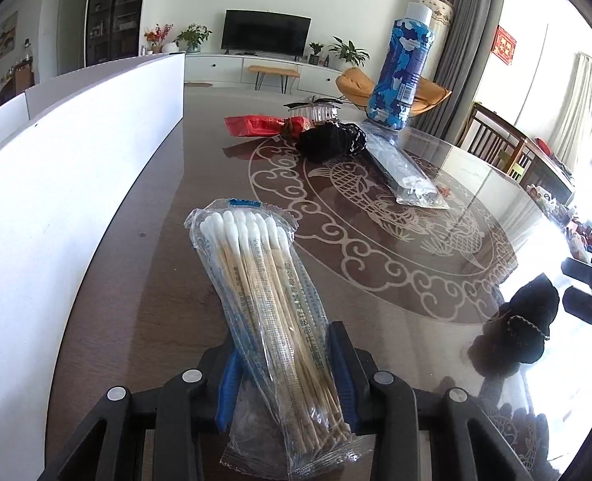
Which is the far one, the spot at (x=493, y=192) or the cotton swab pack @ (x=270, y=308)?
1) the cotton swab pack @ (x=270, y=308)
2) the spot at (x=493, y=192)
2) the spot at (x=493, y=192)
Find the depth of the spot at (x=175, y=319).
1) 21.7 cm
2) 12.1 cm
2) 12.1 cm
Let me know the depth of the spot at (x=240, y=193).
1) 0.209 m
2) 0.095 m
1) 0.209 m
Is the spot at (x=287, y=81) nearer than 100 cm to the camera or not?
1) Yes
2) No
2) No
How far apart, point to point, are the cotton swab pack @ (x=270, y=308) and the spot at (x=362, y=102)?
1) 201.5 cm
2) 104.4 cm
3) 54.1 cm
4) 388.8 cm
1) 201.5 cm
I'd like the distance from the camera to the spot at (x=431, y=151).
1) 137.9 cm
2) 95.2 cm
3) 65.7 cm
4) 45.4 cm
4) 45.4 cm
